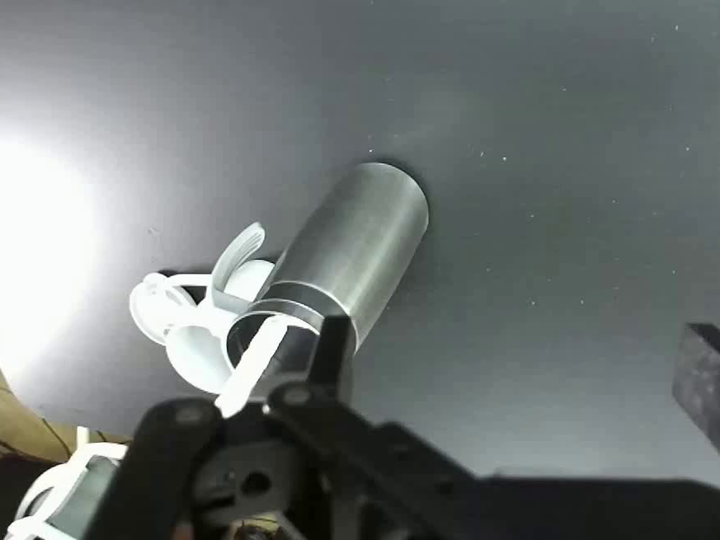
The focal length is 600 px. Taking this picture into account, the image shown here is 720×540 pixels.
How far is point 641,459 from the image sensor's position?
2.140 feet

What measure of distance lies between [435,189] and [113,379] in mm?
557

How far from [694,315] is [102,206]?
627mm

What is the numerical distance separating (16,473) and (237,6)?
277.2 centimetres

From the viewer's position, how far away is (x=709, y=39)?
1.402 feet

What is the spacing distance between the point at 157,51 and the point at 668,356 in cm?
56.8

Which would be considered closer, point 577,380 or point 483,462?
point 577,380

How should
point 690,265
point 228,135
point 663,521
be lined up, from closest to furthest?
1. point 663,521
2. point 690,265
3. point 228,135

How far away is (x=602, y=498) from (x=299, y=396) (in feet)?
0.183

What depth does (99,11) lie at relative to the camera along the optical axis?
0.573 meters

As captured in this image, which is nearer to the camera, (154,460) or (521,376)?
(154,460)

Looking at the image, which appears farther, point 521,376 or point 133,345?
point 133,345

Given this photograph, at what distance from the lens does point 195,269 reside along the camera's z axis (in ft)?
2.316

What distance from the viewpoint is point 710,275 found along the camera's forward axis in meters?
0.518

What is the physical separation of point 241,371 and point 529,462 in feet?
1.574

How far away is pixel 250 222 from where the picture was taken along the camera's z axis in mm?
646

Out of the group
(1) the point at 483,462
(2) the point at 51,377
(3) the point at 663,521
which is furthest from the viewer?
(2) the point at 51,377

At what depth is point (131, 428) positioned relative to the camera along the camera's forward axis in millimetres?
910

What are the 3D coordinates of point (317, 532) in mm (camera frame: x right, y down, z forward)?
(-8, 47, 110)

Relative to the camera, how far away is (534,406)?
2.158 ft

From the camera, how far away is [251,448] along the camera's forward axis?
113 mm

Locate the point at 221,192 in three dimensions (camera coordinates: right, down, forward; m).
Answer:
(-0.142, -0.080, 0.637)

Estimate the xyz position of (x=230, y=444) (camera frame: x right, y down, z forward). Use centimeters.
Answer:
(-2.3, 3.2, 11.2)
